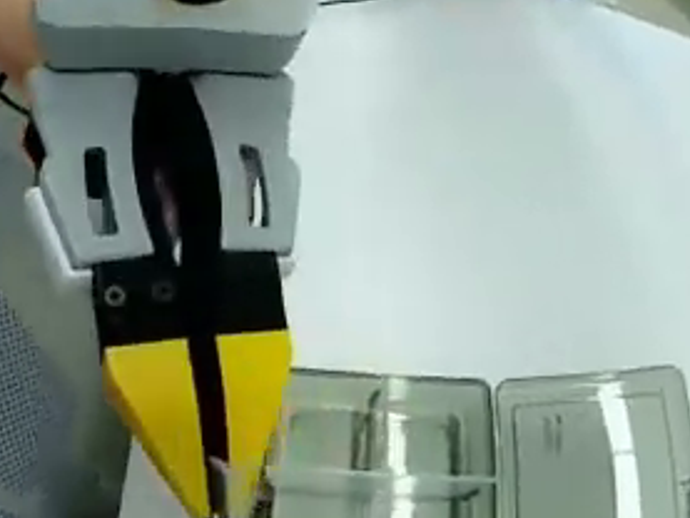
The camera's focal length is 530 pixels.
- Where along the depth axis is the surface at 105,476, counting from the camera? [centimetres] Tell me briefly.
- The surface at 105,476 appears at a camera distance of 27.6 centimetres.
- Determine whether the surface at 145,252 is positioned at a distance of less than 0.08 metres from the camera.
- nope
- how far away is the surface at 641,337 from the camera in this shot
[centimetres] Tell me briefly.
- The surface at 641,337 appears at a camera distance of 35.5 centimetres.
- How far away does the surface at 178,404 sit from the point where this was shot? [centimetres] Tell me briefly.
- Seen from the camera, the surface at 178,404 lies at a depth of 11.6 centimetres.
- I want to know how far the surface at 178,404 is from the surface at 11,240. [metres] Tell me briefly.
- The Euclidean distance from the surface at 178,404 to the surface at 11,240 measures 0.185 metres.
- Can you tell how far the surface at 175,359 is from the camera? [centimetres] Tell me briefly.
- The depth of the surface at 175,359 is 11.8 centimetres.
